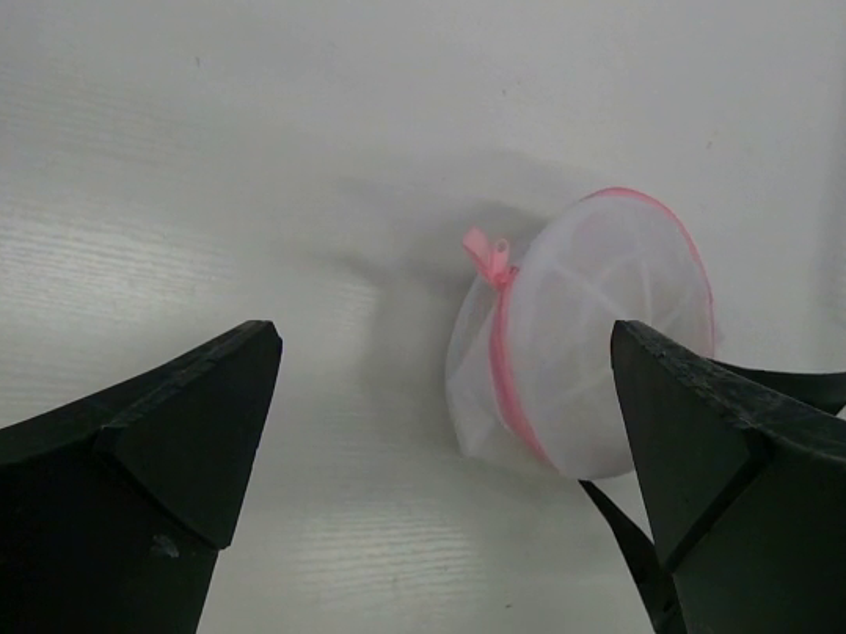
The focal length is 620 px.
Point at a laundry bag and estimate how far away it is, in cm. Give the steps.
Location: (581, 330)
Endpoints: (562, 474), (605, 190)
Size in the image = √((605 − 562)² + (474 − 190)²) = 287 px
Real size ≈ 13.8 cm
Depth = focal length × real size / size in the image = 620 × 13.8 / 287 = 29.8 cm
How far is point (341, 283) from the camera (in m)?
0.341
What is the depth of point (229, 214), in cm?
31.8
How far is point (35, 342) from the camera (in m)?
0.277
